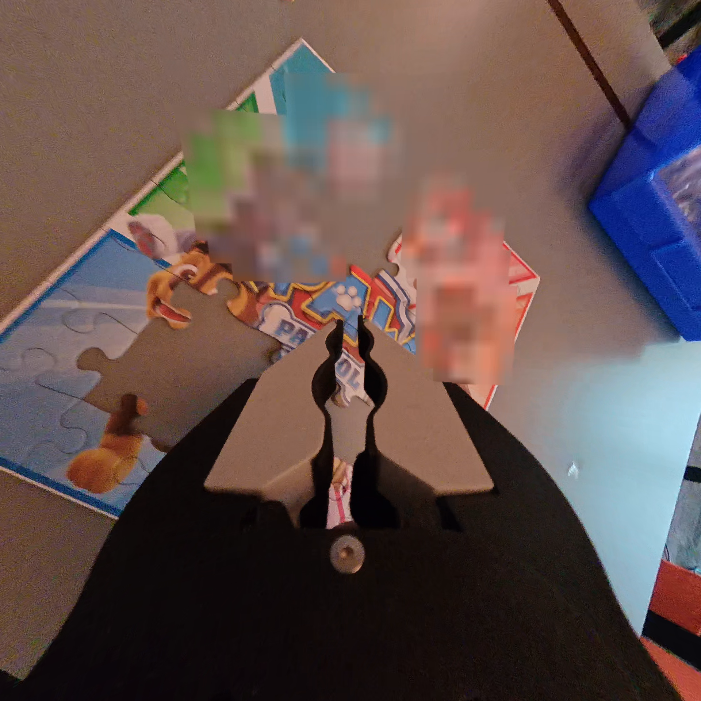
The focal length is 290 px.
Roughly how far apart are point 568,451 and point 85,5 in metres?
0.391

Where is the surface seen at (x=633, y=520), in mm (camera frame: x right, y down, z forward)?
(237, 143, 247)

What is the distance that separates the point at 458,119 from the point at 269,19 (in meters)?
0.141

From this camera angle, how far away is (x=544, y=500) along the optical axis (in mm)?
62

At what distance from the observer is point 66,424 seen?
0.121 metres

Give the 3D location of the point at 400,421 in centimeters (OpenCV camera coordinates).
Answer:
(1.4, 1.9, 7.9)

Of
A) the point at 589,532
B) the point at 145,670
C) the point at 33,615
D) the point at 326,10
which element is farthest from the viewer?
the point at 589,532

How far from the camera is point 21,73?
128 mm

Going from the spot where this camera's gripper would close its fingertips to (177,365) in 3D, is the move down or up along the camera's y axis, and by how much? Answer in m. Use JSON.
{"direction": "down", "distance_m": 0.022}

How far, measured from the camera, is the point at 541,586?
0.151 feet

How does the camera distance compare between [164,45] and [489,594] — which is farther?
[164,45]

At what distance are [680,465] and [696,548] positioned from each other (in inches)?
84.57

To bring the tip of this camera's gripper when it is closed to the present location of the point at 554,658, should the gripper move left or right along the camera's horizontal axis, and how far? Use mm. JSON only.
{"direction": "right", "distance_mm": 27}

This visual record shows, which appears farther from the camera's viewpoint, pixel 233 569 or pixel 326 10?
pixel 326 10

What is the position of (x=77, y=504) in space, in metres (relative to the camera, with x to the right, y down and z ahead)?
(-0.111, 0.063, 0.120)

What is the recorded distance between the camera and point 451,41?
22.9 centimetres

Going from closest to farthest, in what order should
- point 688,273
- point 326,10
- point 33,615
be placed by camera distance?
1. point 33,615
2. point 326,10
3. point 688,273

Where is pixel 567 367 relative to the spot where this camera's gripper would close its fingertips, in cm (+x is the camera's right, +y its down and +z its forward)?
(17.5, 2.9, 8.6)

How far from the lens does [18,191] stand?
0.123 metres

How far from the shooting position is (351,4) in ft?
0.647

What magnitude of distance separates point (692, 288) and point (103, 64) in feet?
1.430

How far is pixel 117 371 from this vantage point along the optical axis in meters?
0.130

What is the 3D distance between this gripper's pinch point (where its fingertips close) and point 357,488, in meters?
0.091

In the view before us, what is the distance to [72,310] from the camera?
0.413 feet

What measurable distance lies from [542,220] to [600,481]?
0.719 ft

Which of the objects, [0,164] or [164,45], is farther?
[164,45]

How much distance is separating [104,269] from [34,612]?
13.7cm
